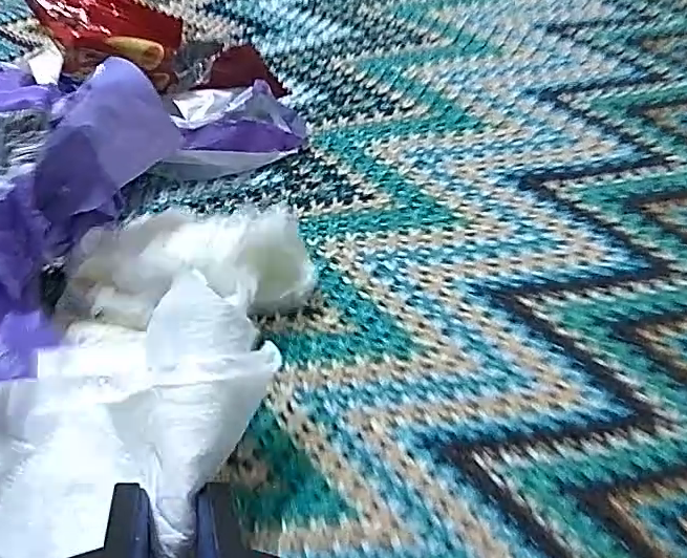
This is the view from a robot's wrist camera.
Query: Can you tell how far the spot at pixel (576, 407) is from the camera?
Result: The depth is 5.5 in.
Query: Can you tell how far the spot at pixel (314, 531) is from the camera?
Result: The depth is 5.1 in.
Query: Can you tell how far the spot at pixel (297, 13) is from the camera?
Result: The depth is 10.4 in.
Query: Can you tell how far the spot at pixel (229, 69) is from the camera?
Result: The depth is 8.1 in.
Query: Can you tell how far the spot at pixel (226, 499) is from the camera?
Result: The depth is 4.2 in.
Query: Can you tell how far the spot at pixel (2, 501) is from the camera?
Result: The depth is 4.7 in.
